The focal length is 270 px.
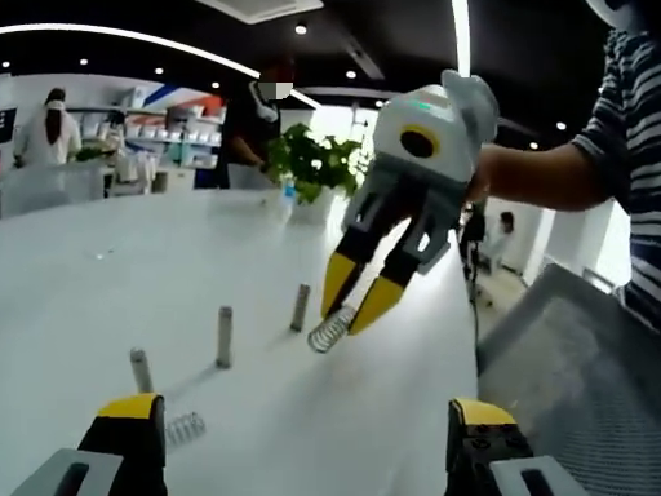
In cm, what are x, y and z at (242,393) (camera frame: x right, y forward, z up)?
(-7.1, 19.0, -11.7)

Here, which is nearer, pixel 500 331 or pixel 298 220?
pixel 500 331

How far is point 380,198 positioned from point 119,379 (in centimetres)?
26.0

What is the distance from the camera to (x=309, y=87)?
4825 mm

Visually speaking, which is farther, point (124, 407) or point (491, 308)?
point (491, 308)

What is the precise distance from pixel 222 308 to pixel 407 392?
0.19m

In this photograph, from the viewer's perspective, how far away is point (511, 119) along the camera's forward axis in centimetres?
343.4

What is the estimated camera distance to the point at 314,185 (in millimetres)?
858

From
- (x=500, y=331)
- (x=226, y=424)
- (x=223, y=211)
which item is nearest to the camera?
(x=226, y=424)

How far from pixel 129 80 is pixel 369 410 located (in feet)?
18.14

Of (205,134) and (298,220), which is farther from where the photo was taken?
(205,134)

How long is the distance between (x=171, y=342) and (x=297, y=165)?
0.77 metres

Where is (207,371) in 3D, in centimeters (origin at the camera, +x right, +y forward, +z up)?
(-10.7, 20.2, -10.6)

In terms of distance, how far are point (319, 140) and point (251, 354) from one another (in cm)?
80.0

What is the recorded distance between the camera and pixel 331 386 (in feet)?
0.73

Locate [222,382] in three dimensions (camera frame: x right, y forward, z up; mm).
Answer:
(-89, 195, -111)

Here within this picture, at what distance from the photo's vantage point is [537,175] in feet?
0.75

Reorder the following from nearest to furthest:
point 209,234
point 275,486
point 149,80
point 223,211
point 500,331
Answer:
1. point 275,486
2. point 500,331
3. point 209,234
4. point 223,211
5. point 149,80

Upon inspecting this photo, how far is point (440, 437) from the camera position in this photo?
17.7 cm

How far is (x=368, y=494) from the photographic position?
12.2 centimetres

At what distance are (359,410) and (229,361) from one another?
0.401 feet

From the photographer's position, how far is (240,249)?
522 millimetres

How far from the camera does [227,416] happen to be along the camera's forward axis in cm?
16.4
